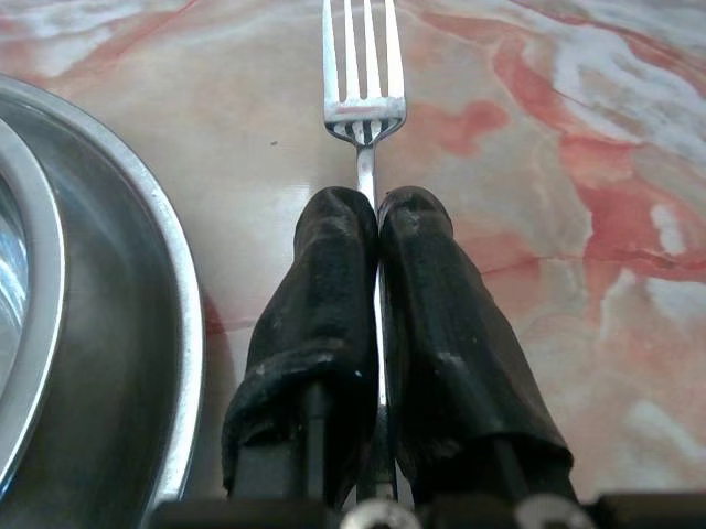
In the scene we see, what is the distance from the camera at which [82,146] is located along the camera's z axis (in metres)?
0.12

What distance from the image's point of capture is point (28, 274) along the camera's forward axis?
80mm

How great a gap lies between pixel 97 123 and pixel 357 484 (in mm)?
123

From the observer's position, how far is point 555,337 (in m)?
0.13

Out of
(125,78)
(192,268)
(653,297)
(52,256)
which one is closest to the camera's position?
(52,256)

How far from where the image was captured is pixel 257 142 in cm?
16.0

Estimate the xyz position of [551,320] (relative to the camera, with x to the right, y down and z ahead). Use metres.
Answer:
(0.062, 0.017, 0.133)

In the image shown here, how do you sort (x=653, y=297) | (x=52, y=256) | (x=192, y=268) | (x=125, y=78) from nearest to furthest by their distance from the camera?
(x=52, y=256), (x=192, y=268), (x=653, y=297), (x=125, y=78)

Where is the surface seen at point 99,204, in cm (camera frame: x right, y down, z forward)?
(-6.4, -1.5, 11.4)

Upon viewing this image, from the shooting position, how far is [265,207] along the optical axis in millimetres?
145

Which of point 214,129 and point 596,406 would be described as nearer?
point 596,406

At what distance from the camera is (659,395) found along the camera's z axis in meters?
0.12

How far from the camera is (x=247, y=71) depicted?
0.594 ft

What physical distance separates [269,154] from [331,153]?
0.02 m

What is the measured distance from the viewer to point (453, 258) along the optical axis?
74mm

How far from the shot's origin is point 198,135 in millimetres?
161

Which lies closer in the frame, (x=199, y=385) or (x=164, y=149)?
(x=199, y=385)

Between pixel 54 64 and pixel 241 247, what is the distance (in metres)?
0.12

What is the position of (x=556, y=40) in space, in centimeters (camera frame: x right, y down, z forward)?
(10.2, -10.9, 21.1)

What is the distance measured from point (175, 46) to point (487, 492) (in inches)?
7.87

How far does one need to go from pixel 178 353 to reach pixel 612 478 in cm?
11.1

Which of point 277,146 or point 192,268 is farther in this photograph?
point 277,146

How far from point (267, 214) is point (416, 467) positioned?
0.10 metres
